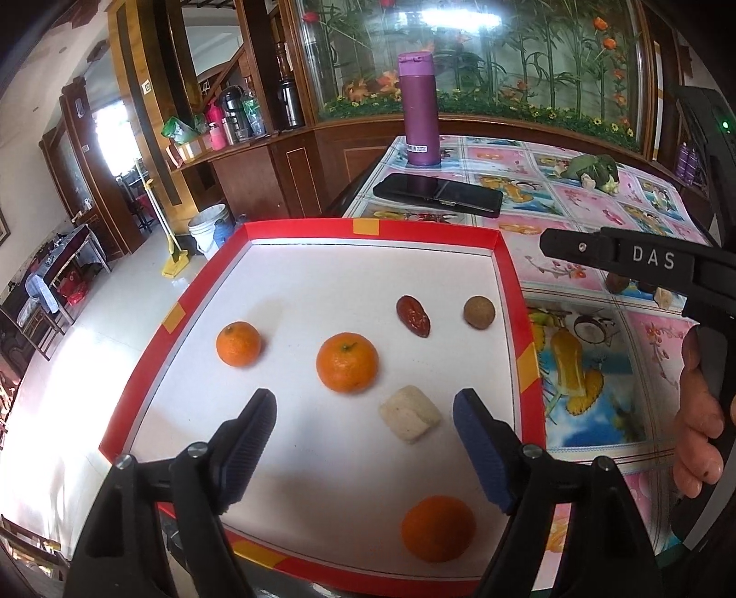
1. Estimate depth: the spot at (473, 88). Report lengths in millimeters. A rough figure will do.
927
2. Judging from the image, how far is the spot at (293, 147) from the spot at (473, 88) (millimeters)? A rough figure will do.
942
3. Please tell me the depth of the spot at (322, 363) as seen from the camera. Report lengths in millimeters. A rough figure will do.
152
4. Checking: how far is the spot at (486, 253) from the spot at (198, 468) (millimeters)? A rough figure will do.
264
